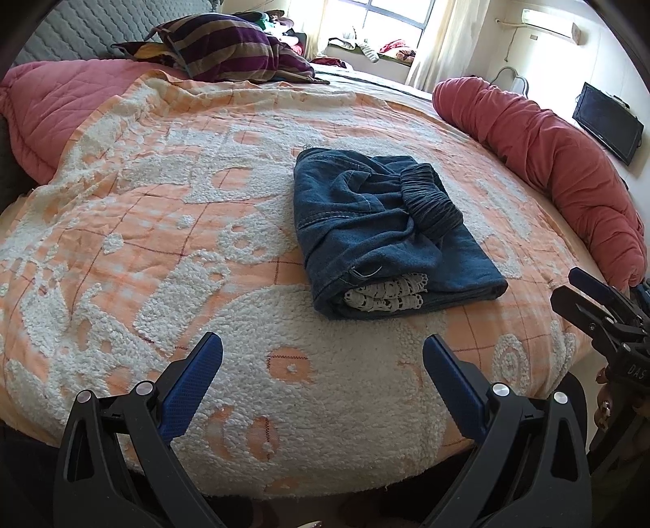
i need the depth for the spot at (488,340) around 17.4 centimeters
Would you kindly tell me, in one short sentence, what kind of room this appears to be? It appears to be a bedroom.
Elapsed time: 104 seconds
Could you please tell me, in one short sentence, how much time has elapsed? The elapsed time is 104 seconds.
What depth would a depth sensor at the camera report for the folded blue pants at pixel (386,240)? around 14.9 centimeters
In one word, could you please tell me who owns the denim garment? Unknown
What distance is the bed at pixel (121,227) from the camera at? around 17.3 centimeters
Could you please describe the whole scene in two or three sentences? A folded blue denim garment lies on a bed with a peach and white patterned cover, and dark gripper jaws reach in from the lower edge. Pink bedding and a striped purple item are bunched around the bed. In the background there are a bright window with curtains, a wall-mounted air conditioner and a dark screen.
